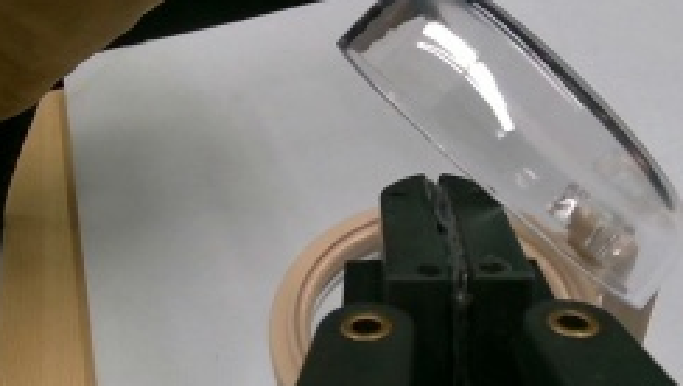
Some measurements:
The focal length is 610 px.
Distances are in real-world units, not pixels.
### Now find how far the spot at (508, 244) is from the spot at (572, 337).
around 1.9 cm

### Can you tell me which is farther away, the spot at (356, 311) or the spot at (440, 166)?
the spot at (440, 166)

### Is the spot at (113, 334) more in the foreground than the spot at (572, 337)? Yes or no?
no

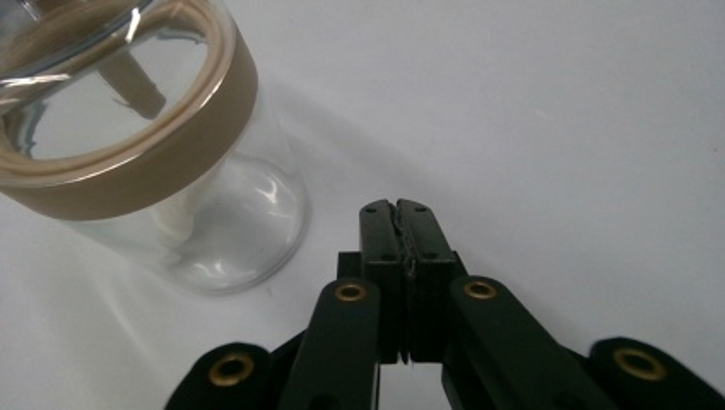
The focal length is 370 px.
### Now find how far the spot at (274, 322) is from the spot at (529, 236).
around 11.6 cm

